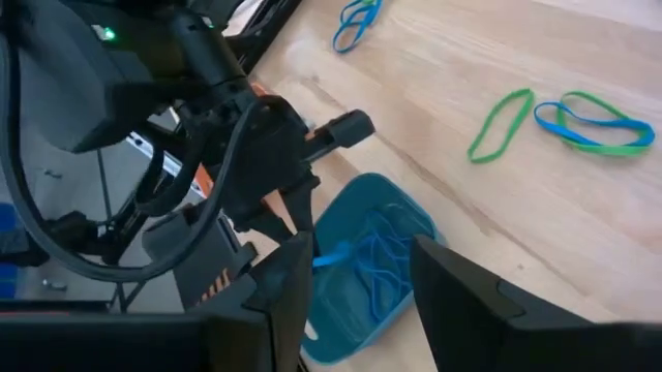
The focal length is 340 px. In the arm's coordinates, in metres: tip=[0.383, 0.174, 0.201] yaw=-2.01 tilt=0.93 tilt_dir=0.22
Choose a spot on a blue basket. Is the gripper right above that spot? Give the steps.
Blue basket: at (345, 327)
Where the gripper would land: (512, 278)
Offset right in the image ≈ -0.150 m
Offset up in the image ≈ -0.040 m
Image right, in the arm's axes = (cos(yaw), sin(yaw)) = (cos(-2.01), sin(-2.01)) = (-0.425, -0.905)
Image up, in the arm's axes = (-sin(yaw), cos(yaw)) = (0.905, -0.425)
Move = offset right * image right + offset up * image up = -0.150 * (-0.425, -0.905) + (-0.040) * (0.905, -0.425) = (0.028, 0.153) m
New position = tip + move = (0.383, 0.174) + (0.028, 0.153) = (0.411, 0.327) m
Distance to move = sqrt(0.028^2 + 0.153^2) = 0.156 m
Lined up (within 0.02 m)? 0.156 >= 0.02, so no
